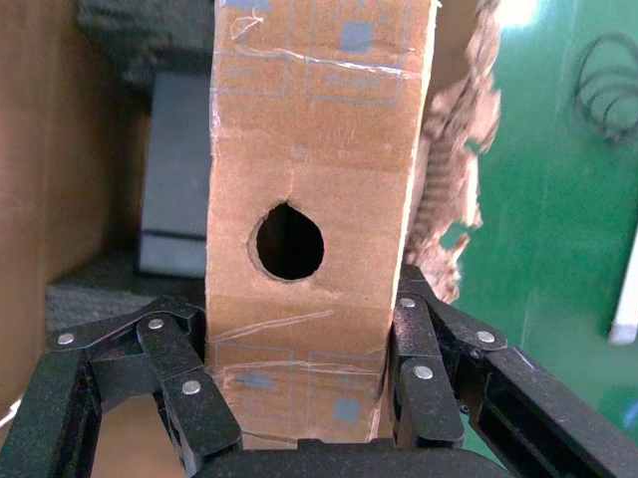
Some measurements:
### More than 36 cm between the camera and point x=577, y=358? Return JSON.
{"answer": true}

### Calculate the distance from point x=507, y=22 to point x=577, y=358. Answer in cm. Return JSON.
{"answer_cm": 39.1}

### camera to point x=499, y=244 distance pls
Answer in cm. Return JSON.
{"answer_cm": 49.5}

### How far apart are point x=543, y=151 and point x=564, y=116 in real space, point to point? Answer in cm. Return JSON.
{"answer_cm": 4.3}

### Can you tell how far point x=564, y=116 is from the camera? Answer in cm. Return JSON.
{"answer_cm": 48.2}

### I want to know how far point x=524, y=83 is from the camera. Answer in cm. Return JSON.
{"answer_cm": 47.0}

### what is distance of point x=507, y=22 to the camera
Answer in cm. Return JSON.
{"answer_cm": 45.8}

